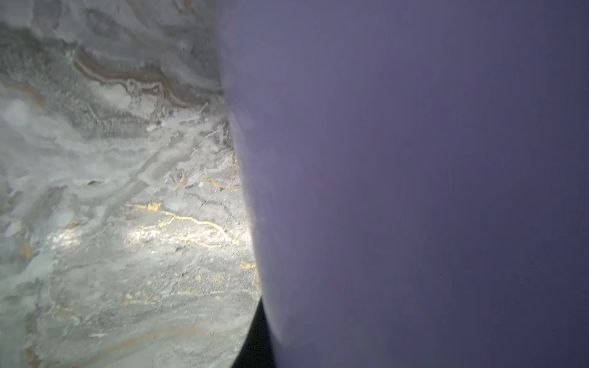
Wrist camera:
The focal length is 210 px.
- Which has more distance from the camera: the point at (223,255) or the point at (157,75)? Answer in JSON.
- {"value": "point at (223,255)"}
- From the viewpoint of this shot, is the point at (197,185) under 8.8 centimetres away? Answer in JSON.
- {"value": false}
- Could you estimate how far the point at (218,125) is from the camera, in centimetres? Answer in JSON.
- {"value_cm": 19.2}
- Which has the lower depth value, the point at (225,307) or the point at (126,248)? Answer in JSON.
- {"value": "point at (126,248)"}
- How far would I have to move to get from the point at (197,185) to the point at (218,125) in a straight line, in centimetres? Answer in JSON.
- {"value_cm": 5.6}
